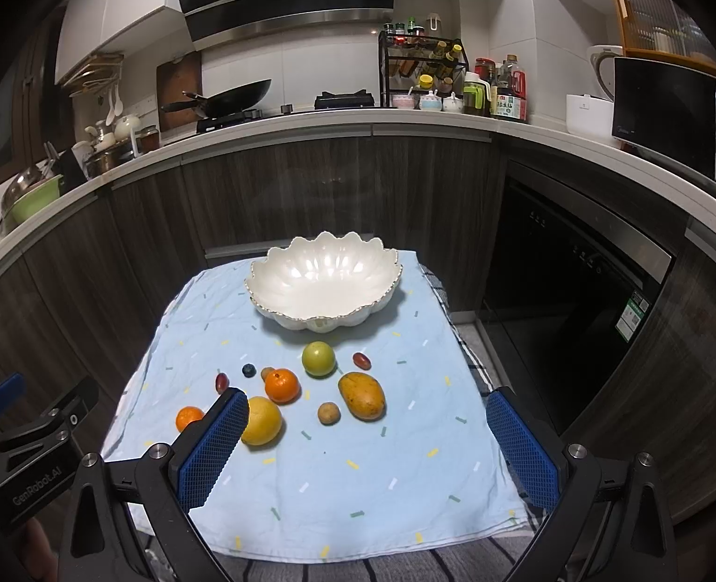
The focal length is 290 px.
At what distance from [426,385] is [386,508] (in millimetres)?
179

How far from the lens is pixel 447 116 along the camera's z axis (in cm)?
65.8

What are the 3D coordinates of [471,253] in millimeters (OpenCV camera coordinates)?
(392, -132, 942)

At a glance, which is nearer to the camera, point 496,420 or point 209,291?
point 496,420

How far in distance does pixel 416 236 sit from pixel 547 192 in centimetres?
44.4

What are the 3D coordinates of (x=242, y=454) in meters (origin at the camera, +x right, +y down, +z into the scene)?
(-0.144, 0.198, 0.293)

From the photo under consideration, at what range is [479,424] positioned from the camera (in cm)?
30.7

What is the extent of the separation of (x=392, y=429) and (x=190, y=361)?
346 millimetres

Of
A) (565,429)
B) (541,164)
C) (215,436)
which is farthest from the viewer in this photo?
(541,164)

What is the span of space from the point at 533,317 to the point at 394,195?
0.530 meters

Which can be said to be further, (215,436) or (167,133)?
(167,133)

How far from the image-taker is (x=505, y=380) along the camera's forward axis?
2.741 ft

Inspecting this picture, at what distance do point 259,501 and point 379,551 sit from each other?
0.140 meters

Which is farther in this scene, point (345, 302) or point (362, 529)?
point (345, 302)

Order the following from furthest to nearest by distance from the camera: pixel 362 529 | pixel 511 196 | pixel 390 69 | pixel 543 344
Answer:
pixel 390 69 → pixel 511 196 → pixel 543 344 → pixel 362 529

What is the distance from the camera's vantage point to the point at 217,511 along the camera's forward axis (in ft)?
0.737

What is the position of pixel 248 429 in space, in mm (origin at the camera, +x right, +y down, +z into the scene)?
(-125, 155, 283)

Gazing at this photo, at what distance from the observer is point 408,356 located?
1.366 ft

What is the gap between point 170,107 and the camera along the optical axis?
24.56 inches

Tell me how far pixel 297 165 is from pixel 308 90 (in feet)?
2.063

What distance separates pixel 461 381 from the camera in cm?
36.5

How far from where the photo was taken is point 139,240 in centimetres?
84.5

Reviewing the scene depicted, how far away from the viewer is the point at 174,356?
0.429 meters
